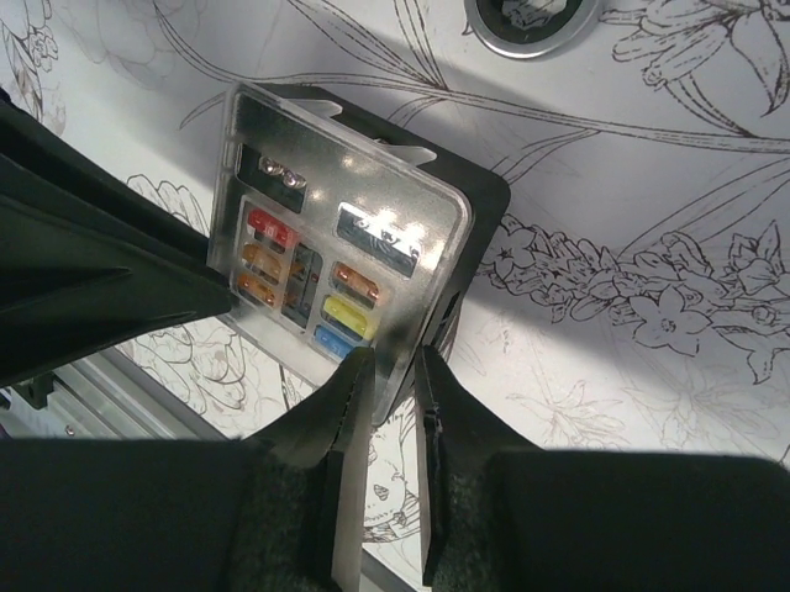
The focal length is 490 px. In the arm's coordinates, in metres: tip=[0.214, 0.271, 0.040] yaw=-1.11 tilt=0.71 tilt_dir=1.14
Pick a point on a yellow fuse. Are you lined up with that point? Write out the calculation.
Yellow fuse: at (336, 307)
Spot straight below the gripper: (380, 357)
Offset right in the image ≈ -0.016 m
Offset up in the image ≈ 0.013 m
Image right, in the arm's axes = (cos(yaw), sin(yaw)) = (cos(-1.11), sin(-1.11)) = (0.445, -0.896)
Image up, in the arm's axes = (-sin(yaw), cos(yaw)) = (0.896, 0.445)
Move = offset right · image right + offset up · image up = -0.016 · (0.445, -0.896) + 0.013 · (0.896, 0.445) = (0.005, 0.020) m
New position = tip + move = (0.214, 0.271) + (0.005, 0.020) = (0.219, 0.291) m
Distance to move = √(0.005² + 0.020²) = 0.021 m
Lined up (within 0.02 m)? 0.021 ≥ 0.02, so no
